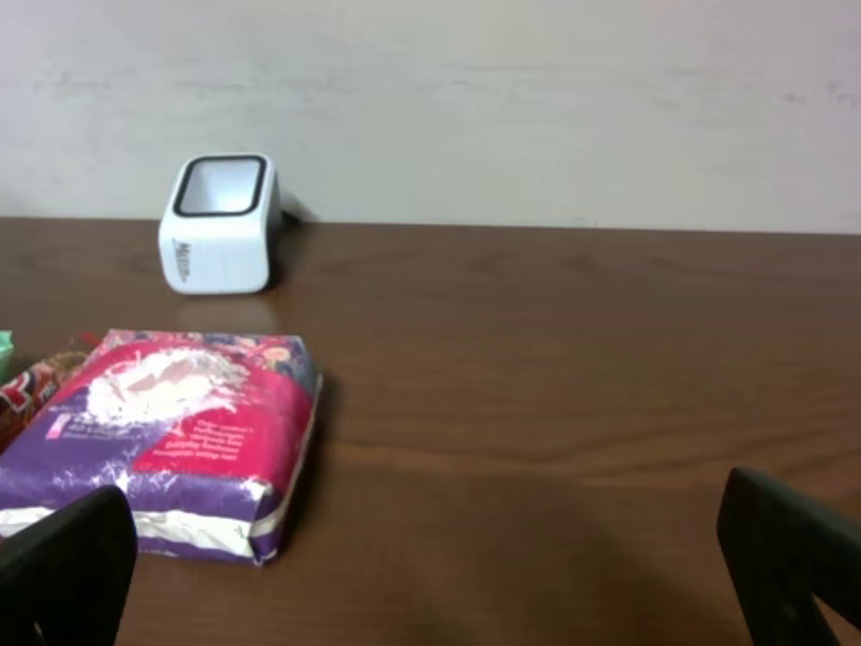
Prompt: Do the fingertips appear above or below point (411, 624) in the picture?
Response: above

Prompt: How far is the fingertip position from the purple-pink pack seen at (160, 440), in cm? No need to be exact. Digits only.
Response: 20

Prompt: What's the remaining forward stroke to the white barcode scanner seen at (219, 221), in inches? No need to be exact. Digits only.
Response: 15

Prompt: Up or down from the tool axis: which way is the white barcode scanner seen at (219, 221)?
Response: down

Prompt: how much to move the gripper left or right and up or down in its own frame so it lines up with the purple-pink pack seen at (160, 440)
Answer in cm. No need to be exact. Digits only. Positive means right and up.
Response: [-12, -9]

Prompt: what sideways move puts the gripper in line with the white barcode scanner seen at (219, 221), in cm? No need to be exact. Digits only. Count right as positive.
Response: -16

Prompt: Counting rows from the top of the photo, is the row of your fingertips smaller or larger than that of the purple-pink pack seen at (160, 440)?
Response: larger

